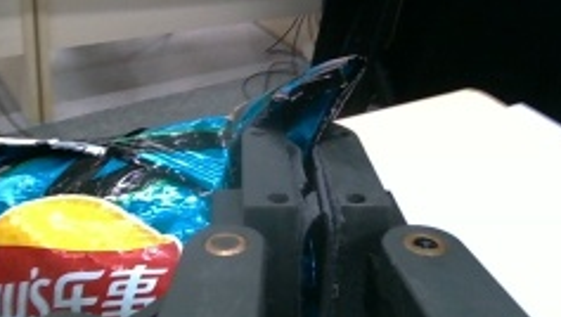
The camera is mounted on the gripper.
**How far off is the point at (176, 17) from whoever took this picture?**
About 1.62 m.

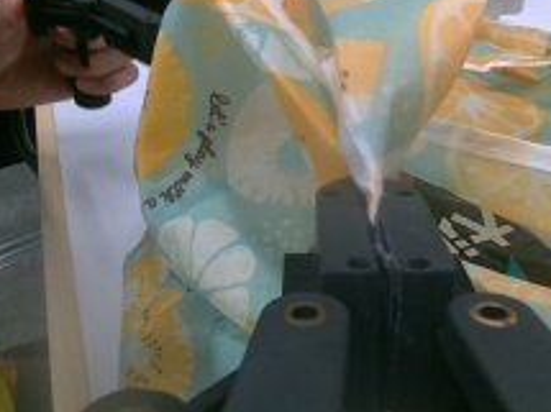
**How far off is the point at (378, 19) from whoever took this picture?**
About 0.13 m.

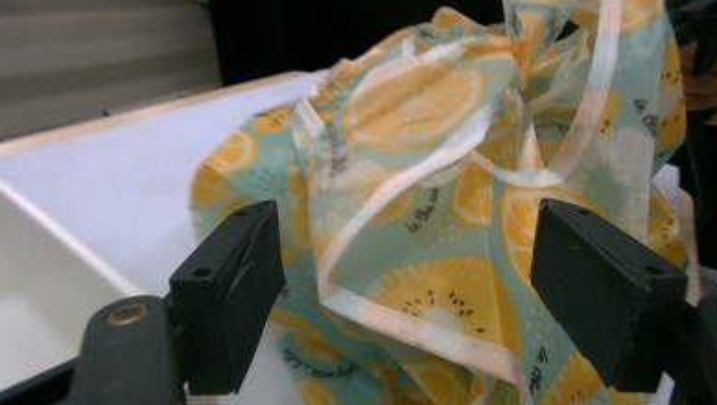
**How far off is the point at (301, 81) from whoever took this picture?**
About 0.58 m.

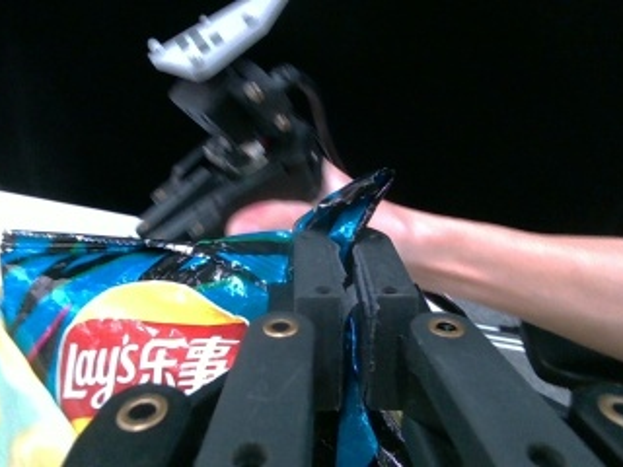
**How far off is the point at (614, 310) from whoever took this picture?**
About 0.28 m.

